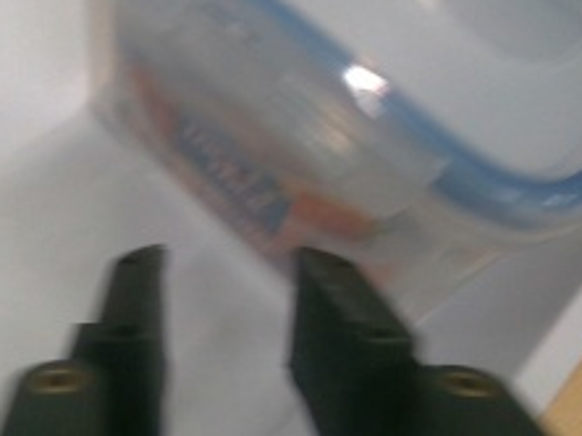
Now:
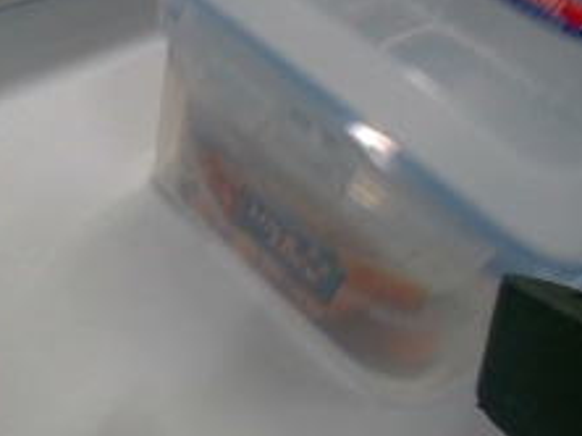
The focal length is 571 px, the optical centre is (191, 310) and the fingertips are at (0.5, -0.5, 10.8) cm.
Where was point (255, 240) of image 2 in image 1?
[196, 166]
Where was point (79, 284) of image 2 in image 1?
[3, 225]
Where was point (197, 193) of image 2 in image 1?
[133, 115]
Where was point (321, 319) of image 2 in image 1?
[270, 253]
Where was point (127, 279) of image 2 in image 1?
[56, 217]
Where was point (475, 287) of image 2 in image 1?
[427, 212]
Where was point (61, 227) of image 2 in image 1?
out of view
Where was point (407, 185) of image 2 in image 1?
[337, 92]
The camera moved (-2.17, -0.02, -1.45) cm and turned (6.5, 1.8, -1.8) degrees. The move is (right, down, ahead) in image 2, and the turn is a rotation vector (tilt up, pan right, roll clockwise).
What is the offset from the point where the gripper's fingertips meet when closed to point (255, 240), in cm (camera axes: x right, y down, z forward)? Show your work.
Match in image 1: (196, 166)
Lens distortion: small
With the camera's turn undone = (196, 166) rotated by (-6.5, -1.8, 1.8) degrees = (182, 233)
Parallax in x = 182 - 255 = -73 px
Pixels from centre = 182 - 191 = -9 px
Depth = (focal length * move right - pixels from centre * move ahead) / parallax = (571 * (-2.17) - (-9) * (-1.45)) / (-73) = (-1239.07 - 13.05) / (-73) = -1252.12 / (-73) = 17.2 cm
Right of the camera = (x - centre x) * depth / focal length = (255 - 191) * 17.2 / 571 = 1.9 cm
Down from the camera = (y - centre y) * depth / focal length = (240 - 310) * 17.2 / 571 = -2.1 cm
Offset = (right, down, depth) - fingertips = (1.9, -2.1, 17.2) - (0.5, -0.5, 10.8) = (1.4, -1.6, 6.4) cm
Between the fingers? no
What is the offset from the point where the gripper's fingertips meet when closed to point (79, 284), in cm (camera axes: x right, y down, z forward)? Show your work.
Match in image 1: (3, 225)
Lens distortion: small
With the camera's turn undone = (3, 225) rotated by (-6.5, -1.8, 1.8) degrees = (-13, 284)
Parallax in x = -13 - 79 = -92 px
Pixels from centre = -13 - 191 = -204 px
Depth = (focal length * move right - pixels from centre * move ahead) / parallax = (571 * (-2.17) - (-204) * (-1.45)) / (-92) = (-1239.07 - 295.8) / (-92) = -1534.87 / (-92) = 16.7 cm
Right of the camera = (x - centre x) * depth / focal length = (79 - 191) * 16.7 / 571 = -3.3 cm
Down from the camera = (y - centre y) * depth / focal length = (284 - 310) * 16.7 / 571 = -0.8 cm
Offset = (right, down, depth) - fingertips = (-3.3, -0.8, 16.7) - (0.5, -0.5, 10.8) = (-3.8, -0.3, 5.9) cm
Between the fingers? no
